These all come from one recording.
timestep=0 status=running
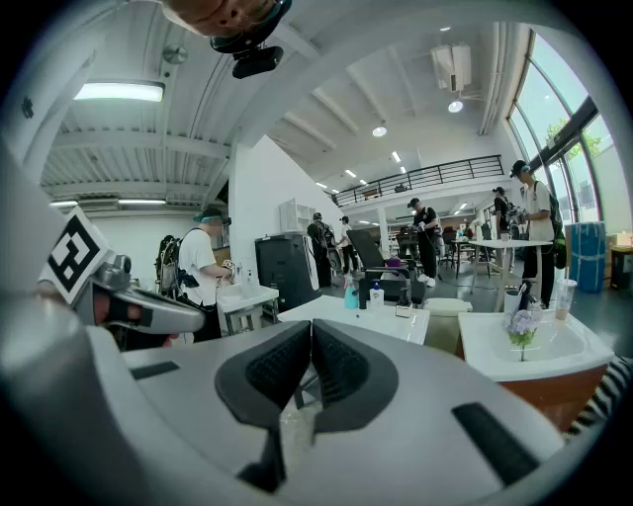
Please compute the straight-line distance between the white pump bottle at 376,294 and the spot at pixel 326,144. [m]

I'd say 7.85 m.

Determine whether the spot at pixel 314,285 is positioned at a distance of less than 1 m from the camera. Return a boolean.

False

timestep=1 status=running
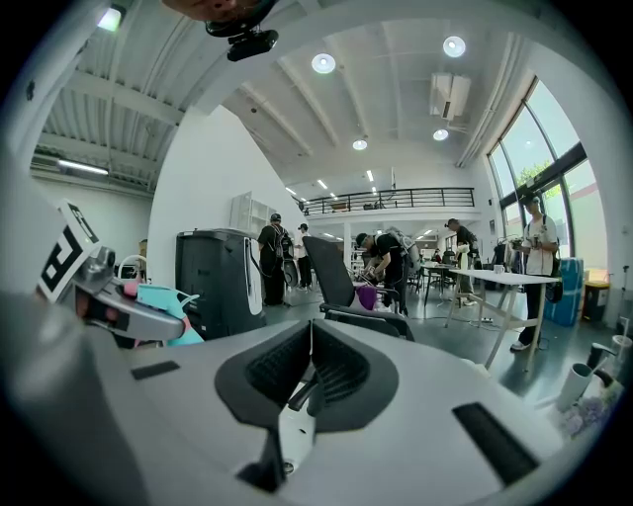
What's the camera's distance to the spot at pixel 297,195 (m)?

The camera is 8.35 m from the spot at pixel 297,195.

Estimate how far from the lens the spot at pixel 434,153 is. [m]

4.57 m, roughly.

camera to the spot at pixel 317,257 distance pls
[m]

It's about 0.76 m away.

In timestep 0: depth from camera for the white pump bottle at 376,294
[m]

Approximately 0.75 m.

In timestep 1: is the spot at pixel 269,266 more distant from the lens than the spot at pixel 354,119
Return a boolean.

False

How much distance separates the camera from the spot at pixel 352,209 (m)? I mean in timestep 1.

Roughly 6.83 m.

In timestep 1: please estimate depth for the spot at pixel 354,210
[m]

6.80 m from the camera.

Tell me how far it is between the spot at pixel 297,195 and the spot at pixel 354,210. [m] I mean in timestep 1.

Approximately 3.53 m.

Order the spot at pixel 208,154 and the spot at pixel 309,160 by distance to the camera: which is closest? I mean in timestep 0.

The spot at pixel 208,154, by the look of it.

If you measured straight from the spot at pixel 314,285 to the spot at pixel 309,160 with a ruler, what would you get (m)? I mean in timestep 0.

approx 7.78 m

